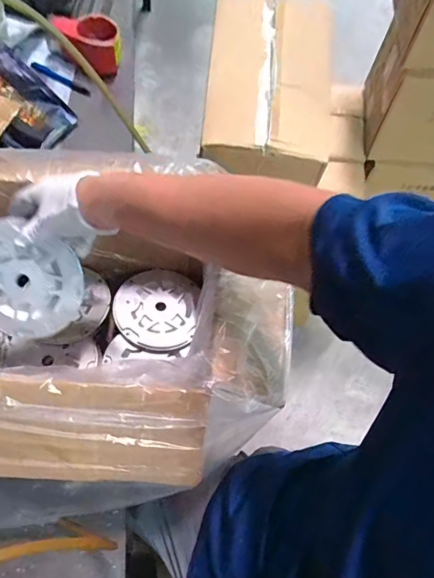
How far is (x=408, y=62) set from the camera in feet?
3.275

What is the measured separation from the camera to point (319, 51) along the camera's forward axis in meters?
1.118

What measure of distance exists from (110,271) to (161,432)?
324 millimetres

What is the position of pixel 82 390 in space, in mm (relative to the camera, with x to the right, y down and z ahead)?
(-143, 112, 418)

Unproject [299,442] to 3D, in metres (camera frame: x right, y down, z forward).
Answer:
(0.250, 0.487, 1.222)

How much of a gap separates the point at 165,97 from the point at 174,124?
10.9 centimetres

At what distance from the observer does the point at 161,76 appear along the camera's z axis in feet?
6.385

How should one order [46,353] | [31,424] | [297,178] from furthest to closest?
[297,178] → [46,353] → [31,424]

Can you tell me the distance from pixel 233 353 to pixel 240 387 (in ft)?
0.137

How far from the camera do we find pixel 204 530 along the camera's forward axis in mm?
495

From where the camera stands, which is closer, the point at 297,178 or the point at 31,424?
the point at 31,424

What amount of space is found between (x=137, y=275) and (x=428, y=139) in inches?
33.07

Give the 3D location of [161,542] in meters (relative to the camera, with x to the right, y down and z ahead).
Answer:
(-0.084, 0.381, 0.544)

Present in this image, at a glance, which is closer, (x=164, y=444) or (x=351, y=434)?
(x=164, y=444)

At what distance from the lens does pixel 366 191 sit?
1.252 metres

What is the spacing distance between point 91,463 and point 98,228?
0.853ft

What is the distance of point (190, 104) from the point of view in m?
2.007

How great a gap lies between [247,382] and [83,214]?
0.248 metres

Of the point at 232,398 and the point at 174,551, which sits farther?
the point at 174,551

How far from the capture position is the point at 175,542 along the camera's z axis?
1.768 feet

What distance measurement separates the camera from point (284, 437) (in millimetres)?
1221

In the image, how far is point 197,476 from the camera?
440 millimetres

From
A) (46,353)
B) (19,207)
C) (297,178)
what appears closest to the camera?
(19,207)
